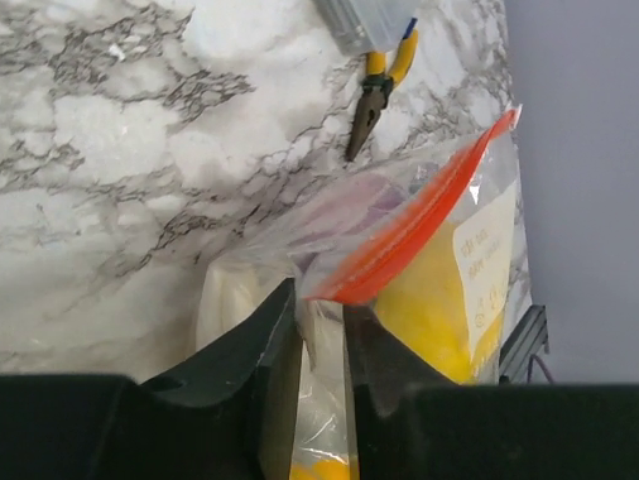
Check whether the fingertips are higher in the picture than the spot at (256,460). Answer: Yes.
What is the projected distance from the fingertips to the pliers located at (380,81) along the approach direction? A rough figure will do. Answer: ~28 centimeters.
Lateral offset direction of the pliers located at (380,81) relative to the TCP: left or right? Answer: Right.
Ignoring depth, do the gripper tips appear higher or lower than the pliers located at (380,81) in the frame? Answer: Lower.
